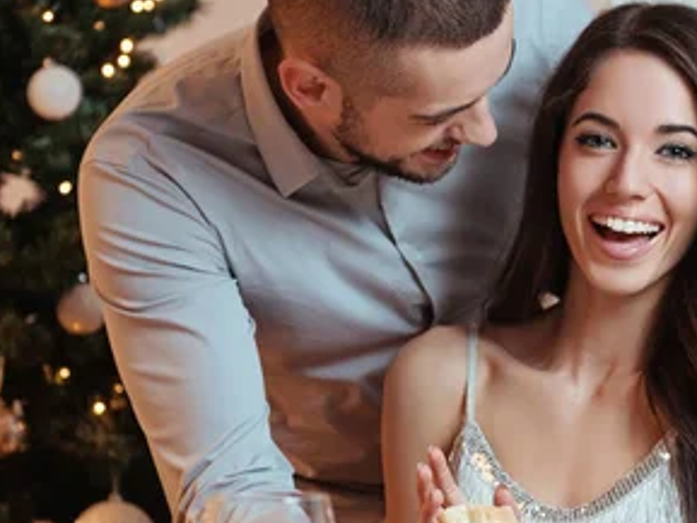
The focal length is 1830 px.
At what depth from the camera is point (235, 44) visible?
2.36 m

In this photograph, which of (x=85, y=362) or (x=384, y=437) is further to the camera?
(x=85, y=362)

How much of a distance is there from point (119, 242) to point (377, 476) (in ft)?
1.55

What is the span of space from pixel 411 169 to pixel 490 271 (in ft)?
0.97

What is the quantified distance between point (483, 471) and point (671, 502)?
0.22 m

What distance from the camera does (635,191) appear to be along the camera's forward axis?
205cm

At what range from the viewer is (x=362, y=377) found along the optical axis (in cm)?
238

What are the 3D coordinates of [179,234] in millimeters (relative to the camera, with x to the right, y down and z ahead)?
(-208, -33, 2264)

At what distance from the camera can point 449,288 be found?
2.36m

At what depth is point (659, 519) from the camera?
205 cm

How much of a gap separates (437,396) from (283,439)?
0.35m

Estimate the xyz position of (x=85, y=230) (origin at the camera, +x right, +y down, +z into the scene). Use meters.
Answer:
(-0.34, -0.04, 2.35)

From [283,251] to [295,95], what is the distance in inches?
9.3

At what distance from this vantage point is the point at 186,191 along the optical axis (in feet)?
7.48

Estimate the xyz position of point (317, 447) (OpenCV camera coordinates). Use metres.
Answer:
(-0.04, 0.25, 2.44)

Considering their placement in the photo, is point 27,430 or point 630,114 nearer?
point 630,114

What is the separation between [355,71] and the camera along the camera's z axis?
2.05 meters

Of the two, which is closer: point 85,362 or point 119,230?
point 119,230

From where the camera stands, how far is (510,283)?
227 cm

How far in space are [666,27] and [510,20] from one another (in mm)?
207

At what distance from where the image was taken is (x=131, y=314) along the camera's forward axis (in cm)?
225
